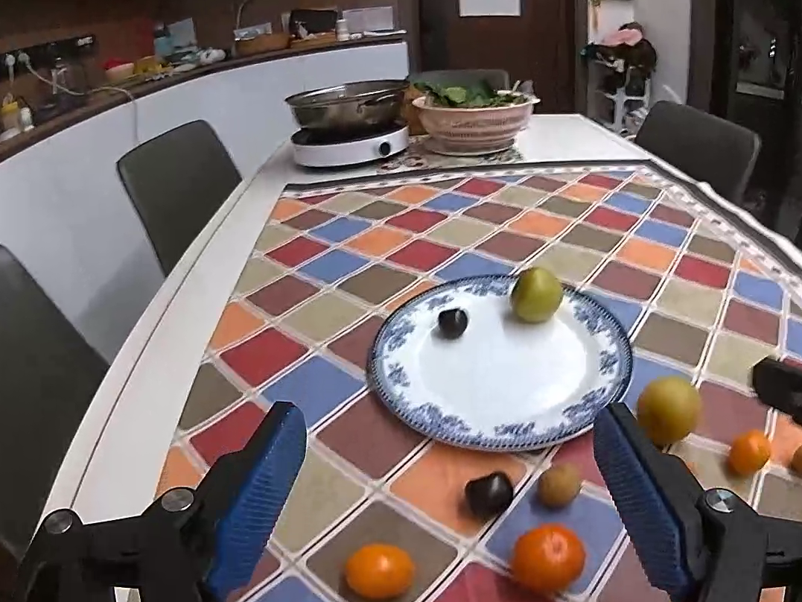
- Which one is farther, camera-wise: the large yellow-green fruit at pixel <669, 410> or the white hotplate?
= white hotplate
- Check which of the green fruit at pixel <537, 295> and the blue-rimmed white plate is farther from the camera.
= green fruit
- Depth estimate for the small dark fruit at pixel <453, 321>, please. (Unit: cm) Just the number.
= 40.2
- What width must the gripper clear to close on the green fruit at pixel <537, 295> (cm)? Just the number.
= 4.5
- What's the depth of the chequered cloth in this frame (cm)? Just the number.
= 59.6
